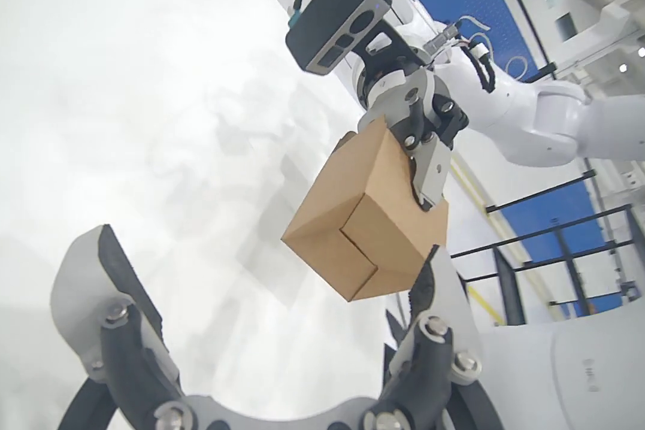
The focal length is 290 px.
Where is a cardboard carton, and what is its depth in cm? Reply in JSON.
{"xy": [360, 227], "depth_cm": 17.2}
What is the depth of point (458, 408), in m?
0.073
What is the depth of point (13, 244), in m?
0.161
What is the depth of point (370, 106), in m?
0.258
